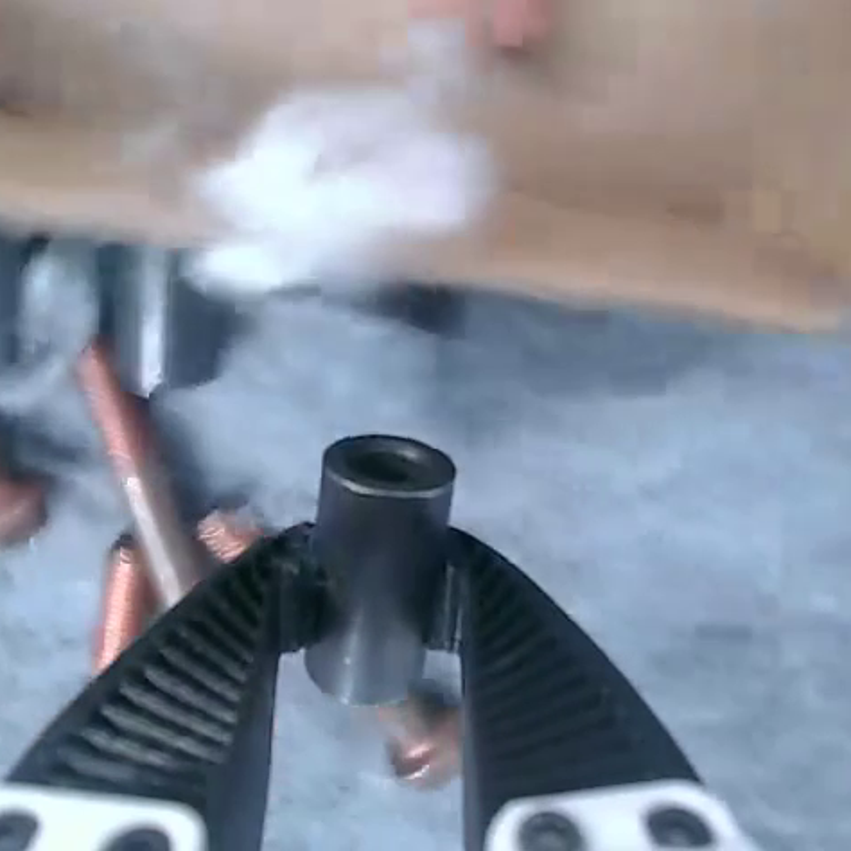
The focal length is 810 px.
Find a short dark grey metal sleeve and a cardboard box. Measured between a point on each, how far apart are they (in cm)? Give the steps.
Short dark grey metal sleeve: pixel (385, 487), depth ≈ 10.9 cm
Cardboard box: pixel (756, 155), depth ≈ 13.3 cm
Gap in the image plane ≈ 8.0 cm
Depth gap = 13.3 - 10.9 = 2.4 cm
Straight-line distance = √(gap in the image plane² + depth gap²) = √(8.0² + 2.4²) = 8.4 cm
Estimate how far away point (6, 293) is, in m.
0.14
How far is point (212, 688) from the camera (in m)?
0.09
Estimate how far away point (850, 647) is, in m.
0.17
